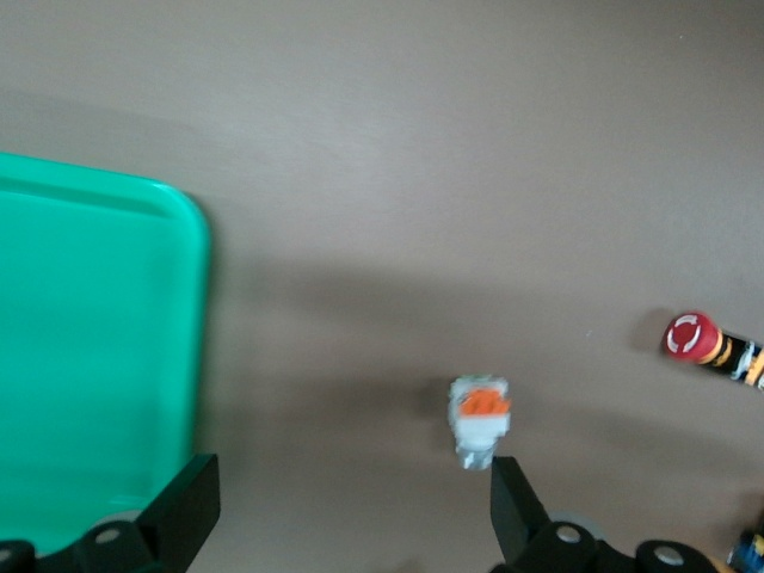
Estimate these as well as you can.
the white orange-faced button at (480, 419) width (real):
4.6 centimetres
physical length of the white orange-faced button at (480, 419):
7.4 centimetres
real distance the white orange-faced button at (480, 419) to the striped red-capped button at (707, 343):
18.1 centimetres
